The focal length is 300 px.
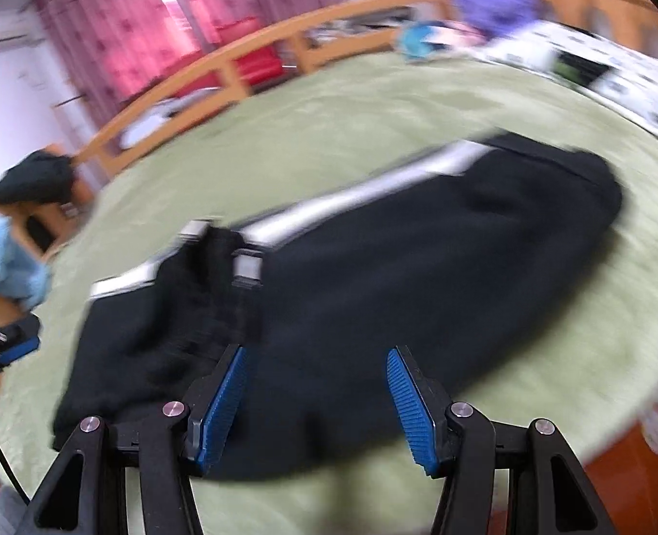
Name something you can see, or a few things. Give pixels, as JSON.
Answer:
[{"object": "pillow", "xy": [612, 76]}]

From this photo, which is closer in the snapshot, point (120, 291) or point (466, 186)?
point (466, 186)

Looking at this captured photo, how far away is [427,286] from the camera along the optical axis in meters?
0.187

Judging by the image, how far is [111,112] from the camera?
1.779 metres

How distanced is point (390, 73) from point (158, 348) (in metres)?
0.882

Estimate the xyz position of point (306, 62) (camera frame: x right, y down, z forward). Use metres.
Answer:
(-0.076, -0.775, 0.934)

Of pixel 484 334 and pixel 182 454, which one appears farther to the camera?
pixel 484 334

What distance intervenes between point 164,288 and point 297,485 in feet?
0.695

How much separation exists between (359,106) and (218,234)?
18.31 inches

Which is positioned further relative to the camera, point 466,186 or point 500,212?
point 466,186

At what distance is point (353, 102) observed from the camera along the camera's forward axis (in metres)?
0.606

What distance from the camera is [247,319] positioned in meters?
0.224

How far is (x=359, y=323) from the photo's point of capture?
19.2 centimetres

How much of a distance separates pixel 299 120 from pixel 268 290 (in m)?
0.531

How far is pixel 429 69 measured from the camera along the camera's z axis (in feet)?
2.224

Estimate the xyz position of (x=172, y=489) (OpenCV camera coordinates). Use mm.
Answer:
(-32, 46, 43)

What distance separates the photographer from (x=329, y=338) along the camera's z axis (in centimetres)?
19.3

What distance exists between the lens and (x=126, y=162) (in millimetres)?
1009
